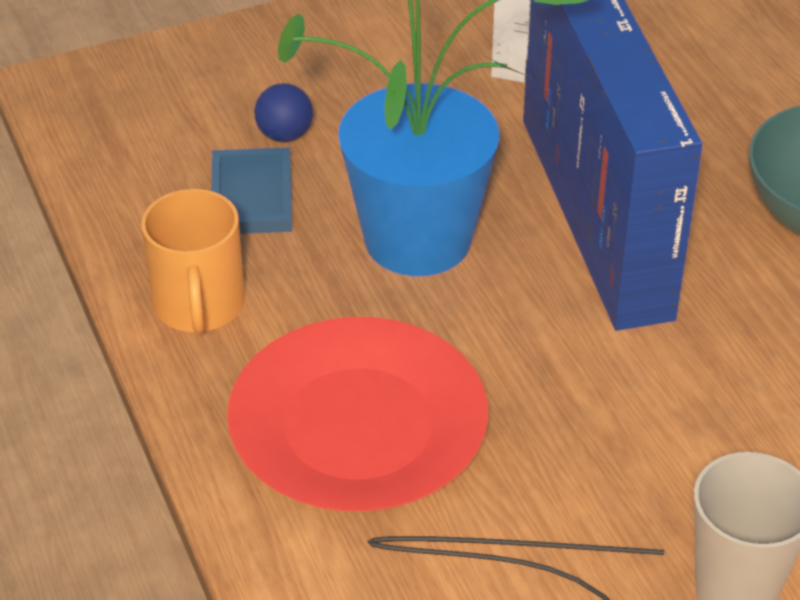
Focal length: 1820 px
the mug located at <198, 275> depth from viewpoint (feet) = 5.0
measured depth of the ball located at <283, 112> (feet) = 5.6
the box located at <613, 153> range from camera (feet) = 4.9
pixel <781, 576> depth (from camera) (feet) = 4.3
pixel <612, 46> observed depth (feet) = 5.0
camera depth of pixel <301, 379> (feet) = 5.0
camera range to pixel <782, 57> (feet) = 6.1
